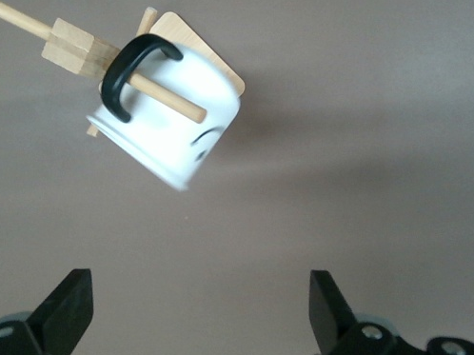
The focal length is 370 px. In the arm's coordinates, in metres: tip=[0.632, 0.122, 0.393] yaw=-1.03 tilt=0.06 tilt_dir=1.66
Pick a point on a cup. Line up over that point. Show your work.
Cup: at (167, 123)
Where the gripper would land: (232, 174)
Error right in the picture ≈ -0.035 m
Error up in the picture ≈ 0.076 m
Picture right, in the arm's axes = (cos(yaw), sin(yaw)) = (cos(-1.03), sin(-1.03)) = (0.515, -0.857)
Picture up, in the arm's axes = (-sin(yaw), cos(yaw)) = (0.857, 0.515)
Move = error right × picture right + error up × picture up = -0.035 × (0.515, -0.857) + 0.076 × (0.857, 0.515) = (0.047, 0.069) m
Target = tip + move = (0.632, 0.122) + (0.047, 0.069) = (0.679, 0.191) m
Distance to move = √(0.047² + 0.069²) = 0.083 m
Lined up to begin with (within 0.02 m)? 0.083 ≥ 0.02, so no
